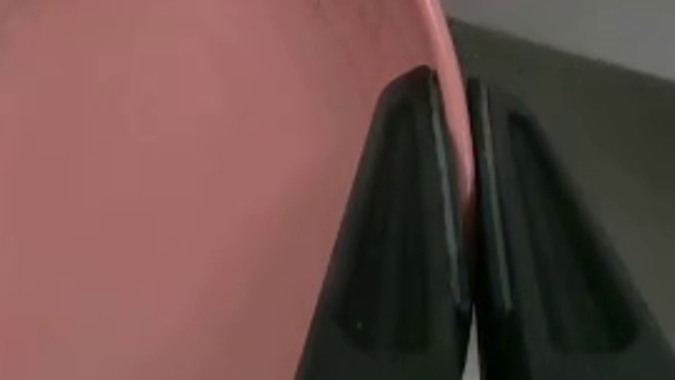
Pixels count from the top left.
Q1. Tell me how far into the scene the surface at (276, 88) sits, measured from the camera. In mm, please. Digits only.
A1. 151

Q2. distance from camera to the surface at (361, 278)? In mm, please. Digits only.
A2. 87

Q3. Please report the distance between the lens and the surface at (196, 336). In mm, please. Digits only.
A3. 157

Q4. Can you tell how far the surface at (381, 376) is from the camera? In mm, please. Digits only.
A4. 77

Q5. Check: the surface at (178, 276) nearer than 400 millimeters to camera? True or false?
A5. True

Q6. The surface at (226, 261) is how far from the camera? In mm, please. Digits only.
A6. 155

Q7. Find the distance between the surface at (163, 346) and the camera. In mm, please. Digits only.
A7. 162

